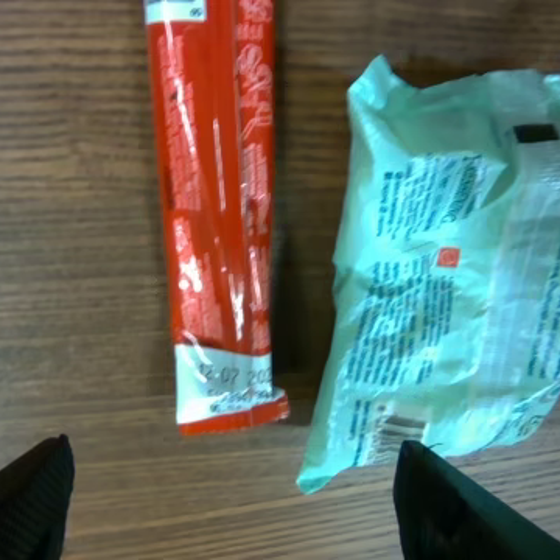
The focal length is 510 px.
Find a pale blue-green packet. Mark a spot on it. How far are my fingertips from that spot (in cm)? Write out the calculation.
Where the fingertips would meet: at (232, 463), depth ≈ 9.5 cm
Pale blue-green packet: at (489, 224), depth ≈ 12.3 cm
Ahead = object depth − fingertip depth = 12.3 − 9.5 = 2.8 cm
Right of the fingertips ≈ 6.3 cm
Down from the fingertips ≈ -4.8 cm
Straight-line distance = √(ahead² + right² + down²) = √(2.8² + 6.3² + (-4.8)²) = 8.4 cm
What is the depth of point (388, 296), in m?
0.131
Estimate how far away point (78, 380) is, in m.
0.153
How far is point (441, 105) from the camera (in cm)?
11.7
